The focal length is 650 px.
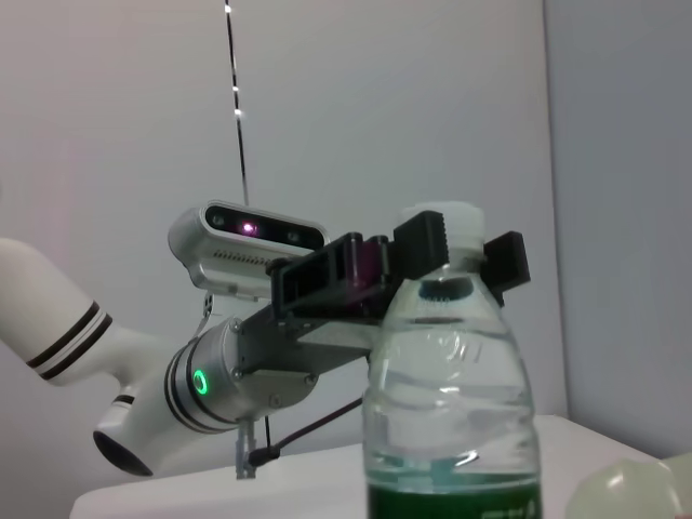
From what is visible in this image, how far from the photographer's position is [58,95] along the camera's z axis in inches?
28.75

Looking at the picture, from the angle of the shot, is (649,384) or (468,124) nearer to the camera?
(649,384)

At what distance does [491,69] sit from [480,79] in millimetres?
19

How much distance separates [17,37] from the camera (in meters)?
0.72

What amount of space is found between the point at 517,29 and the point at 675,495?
0.58 meters

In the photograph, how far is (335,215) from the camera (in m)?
0.81

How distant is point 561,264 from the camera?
0.87 m

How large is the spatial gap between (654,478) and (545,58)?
1.770ft

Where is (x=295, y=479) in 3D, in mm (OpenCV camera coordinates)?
(-62, 236, 711)

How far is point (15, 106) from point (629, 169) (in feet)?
2.21

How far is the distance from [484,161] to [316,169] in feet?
0.72

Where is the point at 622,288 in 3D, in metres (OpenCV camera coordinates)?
(0.307, 0.031, 0.753)

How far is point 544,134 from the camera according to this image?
2.817 feet

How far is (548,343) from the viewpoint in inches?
34.69

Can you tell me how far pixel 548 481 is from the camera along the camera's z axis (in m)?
0.66

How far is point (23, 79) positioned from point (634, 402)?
77.1 cm

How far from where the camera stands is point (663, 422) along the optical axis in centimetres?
70.7

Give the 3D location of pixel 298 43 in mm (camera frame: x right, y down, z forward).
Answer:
(-65, -261, 788)

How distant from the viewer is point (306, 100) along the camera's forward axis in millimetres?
793
